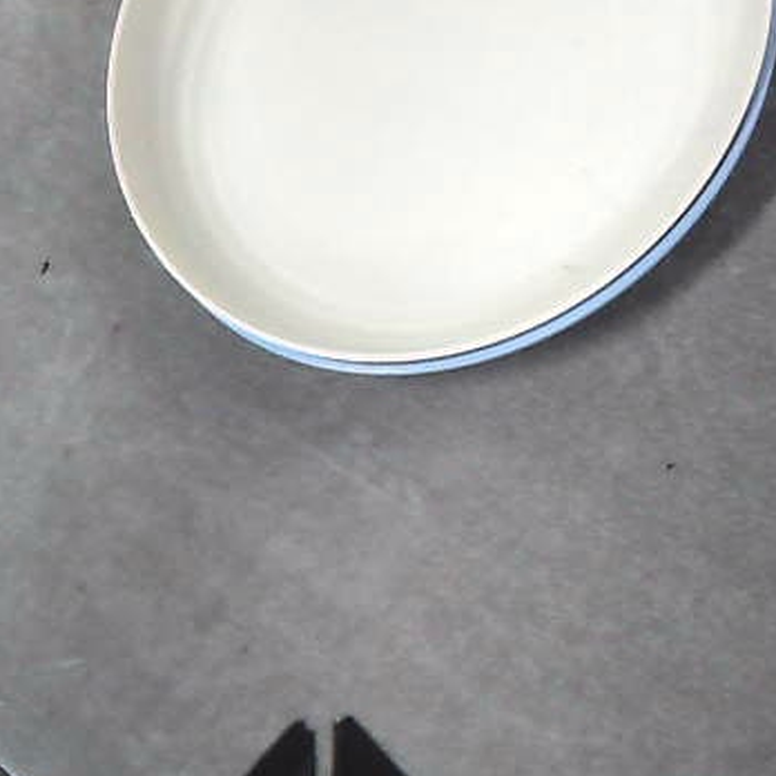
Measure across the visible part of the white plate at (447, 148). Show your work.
Real span: about 19.1 cm
Opposite edges: (117, 178), (728, 178)
Apparent span = 728 - 117 = 611 px
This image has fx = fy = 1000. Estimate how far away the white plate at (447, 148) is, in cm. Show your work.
Distance = focal length * real span / apparent span = 1000 * 19.1 / 611 = 31.3 cm
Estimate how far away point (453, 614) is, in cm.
29.5
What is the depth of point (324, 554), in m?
0.314
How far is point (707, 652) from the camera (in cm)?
26.8
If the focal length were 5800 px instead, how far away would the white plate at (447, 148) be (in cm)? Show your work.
Distance = focal length * real span / apparent span = 5800 * 19.1 / 611 = 181.3 cm
